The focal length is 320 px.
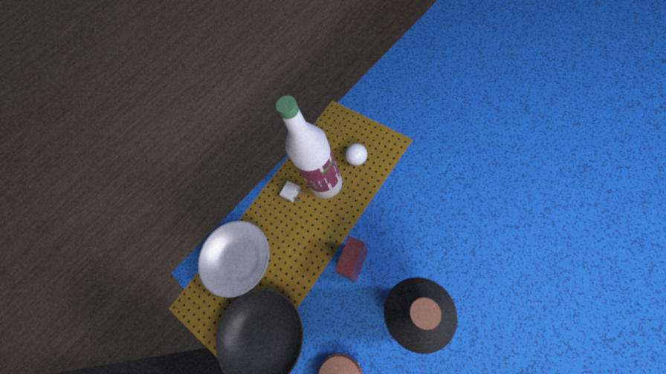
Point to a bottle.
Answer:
(420, 315)

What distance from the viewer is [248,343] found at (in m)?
0.628

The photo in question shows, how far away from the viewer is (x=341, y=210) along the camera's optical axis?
703mm

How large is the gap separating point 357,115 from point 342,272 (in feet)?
1.335

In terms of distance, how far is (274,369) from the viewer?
59.4 centimetres

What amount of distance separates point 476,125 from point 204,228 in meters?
1.564

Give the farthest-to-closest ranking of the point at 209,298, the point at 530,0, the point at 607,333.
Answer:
1. the point at 530,0
2. the point at 209,298
3. the point at 607,333

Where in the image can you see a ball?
[356, 154]

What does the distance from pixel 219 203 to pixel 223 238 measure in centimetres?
120.9

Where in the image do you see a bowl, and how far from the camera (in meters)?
(233,259), 0.700 meters

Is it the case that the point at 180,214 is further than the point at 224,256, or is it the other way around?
the point at 180,214

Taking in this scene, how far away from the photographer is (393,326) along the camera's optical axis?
0.374m

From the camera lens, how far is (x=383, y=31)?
212.2cm

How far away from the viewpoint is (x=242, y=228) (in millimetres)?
706

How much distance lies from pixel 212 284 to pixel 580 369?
68.7 cm

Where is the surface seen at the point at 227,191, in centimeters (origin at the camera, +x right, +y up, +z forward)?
(-62.4, -2.4, 186.8)

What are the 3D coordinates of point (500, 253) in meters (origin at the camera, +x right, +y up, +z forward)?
(0.326, -0.129, 0.613)

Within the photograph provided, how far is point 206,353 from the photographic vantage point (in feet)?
3.730

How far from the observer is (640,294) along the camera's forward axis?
0.548 metres
